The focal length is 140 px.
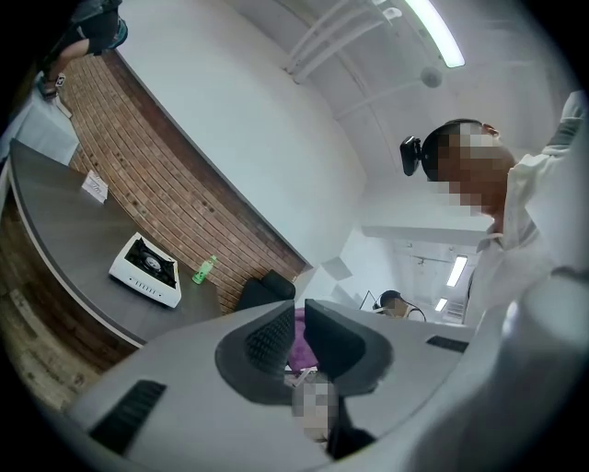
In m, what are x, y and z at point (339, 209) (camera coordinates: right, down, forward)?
(0.511, -0.287, 1.641)

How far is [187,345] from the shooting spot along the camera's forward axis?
4.3cm

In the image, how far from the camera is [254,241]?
119.9 cm

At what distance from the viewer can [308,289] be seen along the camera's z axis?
136.2 cm

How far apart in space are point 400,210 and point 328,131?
1.280m

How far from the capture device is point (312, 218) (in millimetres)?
1394

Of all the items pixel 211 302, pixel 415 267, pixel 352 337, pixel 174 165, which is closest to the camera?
pixel 352 337

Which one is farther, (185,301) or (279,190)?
(279,190)

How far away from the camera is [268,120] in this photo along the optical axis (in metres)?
1.025

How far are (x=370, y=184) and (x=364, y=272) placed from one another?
141.6 cm

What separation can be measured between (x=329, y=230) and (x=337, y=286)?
0.730m

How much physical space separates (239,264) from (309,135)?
1.474 meters

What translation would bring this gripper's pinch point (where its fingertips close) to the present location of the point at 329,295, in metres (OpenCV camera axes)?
(0.390, 0.705, 1.475)

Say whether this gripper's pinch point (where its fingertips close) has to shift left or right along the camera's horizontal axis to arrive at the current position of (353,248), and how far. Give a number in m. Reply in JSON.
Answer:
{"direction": "right", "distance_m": 0.634}

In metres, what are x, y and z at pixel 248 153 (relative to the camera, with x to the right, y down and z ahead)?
(-0.383, -0.623, 0.965)

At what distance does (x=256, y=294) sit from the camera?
1.082 meters

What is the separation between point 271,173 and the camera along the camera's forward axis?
109.7 cm

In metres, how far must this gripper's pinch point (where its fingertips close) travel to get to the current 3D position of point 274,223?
1.069

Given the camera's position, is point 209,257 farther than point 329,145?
No

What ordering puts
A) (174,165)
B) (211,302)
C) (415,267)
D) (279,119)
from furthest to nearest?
(415,267) → (279,119) → (174,165) → (211,302)

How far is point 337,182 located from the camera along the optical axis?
5.259 feet

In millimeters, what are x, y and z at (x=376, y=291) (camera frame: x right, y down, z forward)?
(1662, 1223, 2548)

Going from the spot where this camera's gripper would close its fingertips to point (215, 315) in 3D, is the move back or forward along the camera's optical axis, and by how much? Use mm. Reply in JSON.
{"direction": "forward", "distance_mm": 492}

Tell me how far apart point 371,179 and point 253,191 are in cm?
196.8

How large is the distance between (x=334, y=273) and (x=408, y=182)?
1.518 meters

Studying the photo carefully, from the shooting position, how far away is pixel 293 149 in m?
1.206

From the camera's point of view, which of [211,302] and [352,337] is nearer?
[352,337]
